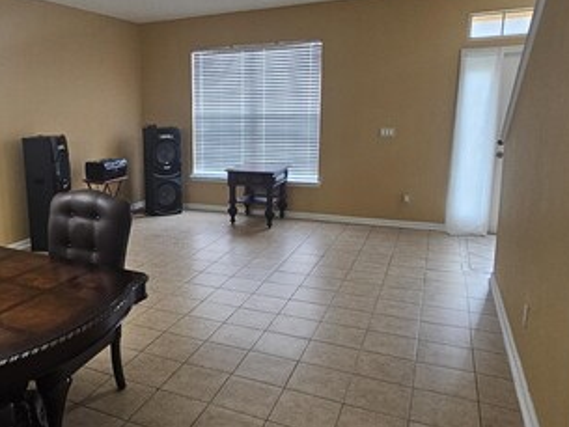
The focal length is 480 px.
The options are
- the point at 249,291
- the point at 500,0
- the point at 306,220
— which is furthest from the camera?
the point at 306,220

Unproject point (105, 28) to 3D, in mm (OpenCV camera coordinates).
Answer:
(-2250, -2314, 5501)

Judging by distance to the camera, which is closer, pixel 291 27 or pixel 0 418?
pixel 0 418

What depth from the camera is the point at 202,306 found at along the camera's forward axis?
3.47 m

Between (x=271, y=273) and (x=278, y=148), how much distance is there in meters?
2.39

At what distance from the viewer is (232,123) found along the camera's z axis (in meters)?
6.32

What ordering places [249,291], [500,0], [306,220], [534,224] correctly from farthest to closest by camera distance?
[306,220] → [500,0] → [249,291] → [534,224]

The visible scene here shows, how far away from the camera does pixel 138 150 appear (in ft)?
21.0

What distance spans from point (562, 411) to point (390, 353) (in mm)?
1120

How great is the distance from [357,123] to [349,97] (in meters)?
0.31

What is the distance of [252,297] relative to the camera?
369 cm

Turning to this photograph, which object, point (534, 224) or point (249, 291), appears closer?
point (534, 224)

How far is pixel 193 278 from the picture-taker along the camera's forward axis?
13.2ft

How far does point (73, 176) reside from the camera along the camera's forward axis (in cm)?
515

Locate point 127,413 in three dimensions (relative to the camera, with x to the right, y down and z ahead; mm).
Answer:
(-764, 951, 2218)

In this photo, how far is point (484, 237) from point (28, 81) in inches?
198

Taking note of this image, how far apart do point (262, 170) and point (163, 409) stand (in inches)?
151

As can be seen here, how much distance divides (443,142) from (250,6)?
2.64m

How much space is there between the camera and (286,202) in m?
6.25

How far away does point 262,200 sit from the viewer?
239 inches

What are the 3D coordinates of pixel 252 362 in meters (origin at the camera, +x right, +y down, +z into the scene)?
(-0.22, 0.84, 2.78)

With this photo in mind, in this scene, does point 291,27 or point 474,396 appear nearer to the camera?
point 474,396

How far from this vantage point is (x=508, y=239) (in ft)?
11.7
